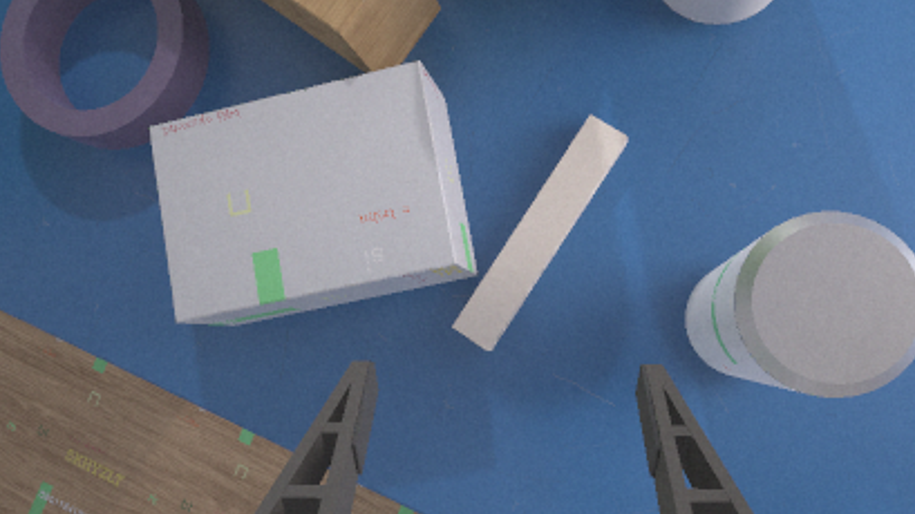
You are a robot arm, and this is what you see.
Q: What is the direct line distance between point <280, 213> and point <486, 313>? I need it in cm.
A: 10.3 cm.
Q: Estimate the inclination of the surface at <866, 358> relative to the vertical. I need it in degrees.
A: 90°.
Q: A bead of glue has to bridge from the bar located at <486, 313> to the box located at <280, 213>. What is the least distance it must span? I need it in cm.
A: 0.5 cm.
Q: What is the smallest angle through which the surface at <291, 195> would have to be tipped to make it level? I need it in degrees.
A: 0°.
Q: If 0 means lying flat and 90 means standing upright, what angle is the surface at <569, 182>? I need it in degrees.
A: 0°.
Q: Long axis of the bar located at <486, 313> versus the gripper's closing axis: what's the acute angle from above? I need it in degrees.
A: 57°.
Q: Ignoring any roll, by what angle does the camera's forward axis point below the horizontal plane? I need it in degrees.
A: 76°.
